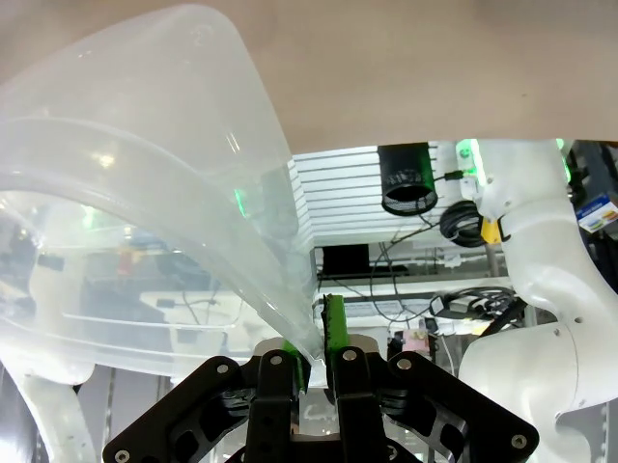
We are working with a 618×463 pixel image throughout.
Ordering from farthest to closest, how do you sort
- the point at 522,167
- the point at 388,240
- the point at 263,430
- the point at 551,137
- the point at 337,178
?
the point at 388,240
the point at 337,178
the point at 522,167
the point at 551,137
the point at 263,430

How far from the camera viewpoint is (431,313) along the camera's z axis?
0.839 m

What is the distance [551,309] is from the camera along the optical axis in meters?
0.342

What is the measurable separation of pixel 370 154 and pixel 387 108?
0.276 metres

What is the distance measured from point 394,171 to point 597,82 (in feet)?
1.021

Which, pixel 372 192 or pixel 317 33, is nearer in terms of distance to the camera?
pixel 317 33

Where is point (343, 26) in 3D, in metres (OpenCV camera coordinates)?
(0.020, -0.145, 0.209)

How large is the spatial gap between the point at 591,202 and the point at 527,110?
1356mm

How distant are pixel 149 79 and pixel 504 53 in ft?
0.859

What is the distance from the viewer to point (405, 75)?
24.2 centimetres

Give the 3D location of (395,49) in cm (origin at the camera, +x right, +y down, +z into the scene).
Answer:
(5.9, -13.5, 22.1)

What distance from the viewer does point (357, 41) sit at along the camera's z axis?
8.61 inches

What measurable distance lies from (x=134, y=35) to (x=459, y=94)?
10.02 inches

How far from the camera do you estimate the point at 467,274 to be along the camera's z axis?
81.3cm

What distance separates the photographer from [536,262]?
0.343 metres

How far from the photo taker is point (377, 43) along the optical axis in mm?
219

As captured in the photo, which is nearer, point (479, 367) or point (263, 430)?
point (263, 430)

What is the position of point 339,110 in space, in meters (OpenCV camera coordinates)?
(0.022, -0.107, 0.280)

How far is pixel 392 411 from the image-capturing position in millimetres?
103

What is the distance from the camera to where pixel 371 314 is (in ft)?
2.759

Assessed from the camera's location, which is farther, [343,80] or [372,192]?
[372,192]

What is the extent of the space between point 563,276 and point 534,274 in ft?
0.118

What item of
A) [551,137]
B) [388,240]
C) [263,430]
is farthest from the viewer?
[388,240]
